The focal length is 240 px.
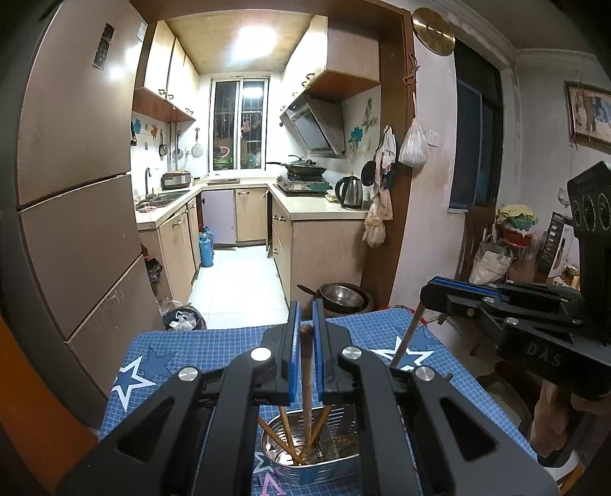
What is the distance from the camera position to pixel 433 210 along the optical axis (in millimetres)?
1243

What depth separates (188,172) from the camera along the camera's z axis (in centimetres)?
243.2

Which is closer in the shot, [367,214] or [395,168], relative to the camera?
[395,168]

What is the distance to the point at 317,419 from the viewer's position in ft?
0.75

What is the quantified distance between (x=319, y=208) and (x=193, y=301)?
128.9cm

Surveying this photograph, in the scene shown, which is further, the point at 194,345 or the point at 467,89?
the point at 467,89

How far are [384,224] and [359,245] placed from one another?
261 millimetres

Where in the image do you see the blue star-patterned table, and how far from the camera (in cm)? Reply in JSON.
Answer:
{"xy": [214, 347], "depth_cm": 47.8}

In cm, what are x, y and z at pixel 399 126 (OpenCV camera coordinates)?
(49.5, -67.5, 105.8)

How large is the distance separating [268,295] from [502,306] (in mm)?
1945

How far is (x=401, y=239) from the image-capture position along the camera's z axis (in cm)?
124.8

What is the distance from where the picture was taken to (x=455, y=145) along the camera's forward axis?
1.12 metres

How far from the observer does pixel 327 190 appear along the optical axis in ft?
6.13

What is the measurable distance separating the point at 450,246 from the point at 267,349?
1.66m

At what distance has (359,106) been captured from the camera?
148.9 centimetres

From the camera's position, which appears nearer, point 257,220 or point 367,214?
point 367,214

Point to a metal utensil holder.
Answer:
[336,464]

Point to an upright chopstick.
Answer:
[306,366]

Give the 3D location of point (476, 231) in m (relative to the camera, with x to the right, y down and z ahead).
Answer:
(1.246, -0.159, 1.393)

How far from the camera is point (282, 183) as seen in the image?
2.09m
